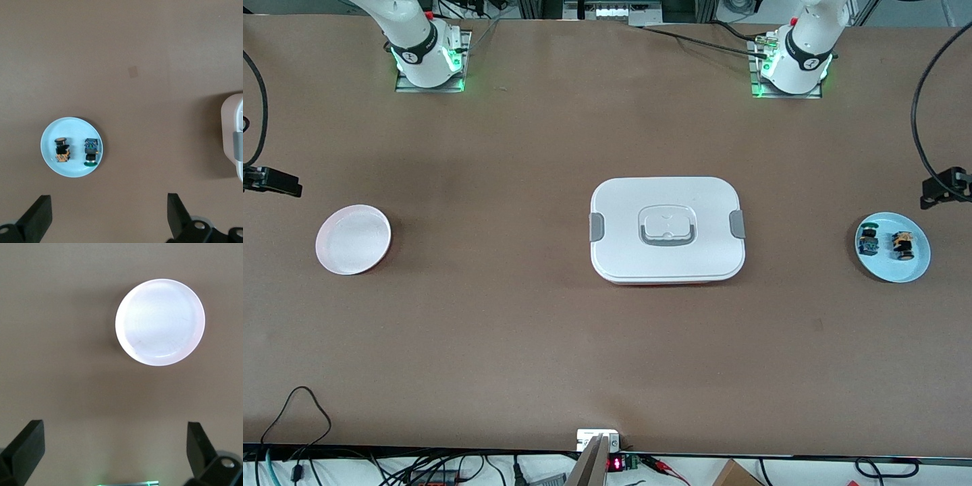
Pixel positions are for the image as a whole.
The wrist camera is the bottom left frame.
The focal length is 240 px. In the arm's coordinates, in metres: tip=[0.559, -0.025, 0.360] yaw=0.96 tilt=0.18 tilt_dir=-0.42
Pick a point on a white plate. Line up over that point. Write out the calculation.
White plate: at (160, 321)
Going straight down, the gripper lands at: (120, 318)
Offset right in the image ≈ 0.084 m
Offset up in the image ≈ -0.012 m
Image right, in the arm's axes = (cos(yaw), sin(yaw)) = (cos(0.96), sin(0.96)) = (0.574, 0.819)
Image up, in the arm's axes = (-sin(yaw), cos(yaw)) = (-0.819, 0.574)
Move = offset right · image right + offset up · image up = 0.084 · (0.574, 0.819) + (-0.012) · (-0.819, 0.574) = (0.058, 0.062) m
New position = tip + move = (0.559, -0.025) + (0.058, 0.062) = (0.617, 0.037) m
Distance to move = √(0.058² + 0.062²) = 0.085 m
Lined up to begin with (within 0.02 m)? 0.085 ≥ 0.02, so no
